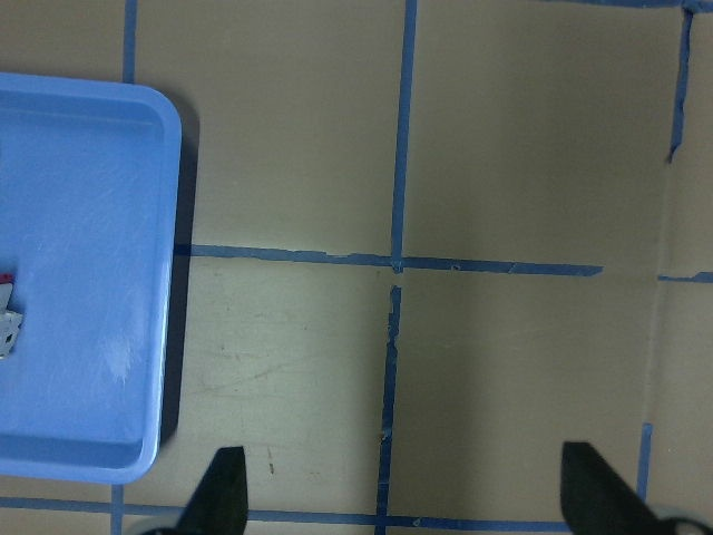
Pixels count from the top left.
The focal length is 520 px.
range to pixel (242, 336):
461 millimeters
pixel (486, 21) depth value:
446 millimeters
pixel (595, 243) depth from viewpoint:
462 millimeters
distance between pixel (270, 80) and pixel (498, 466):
402 millimeters
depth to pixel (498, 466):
474 millimeters
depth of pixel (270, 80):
446 millimeters
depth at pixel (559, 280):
464 millimeters
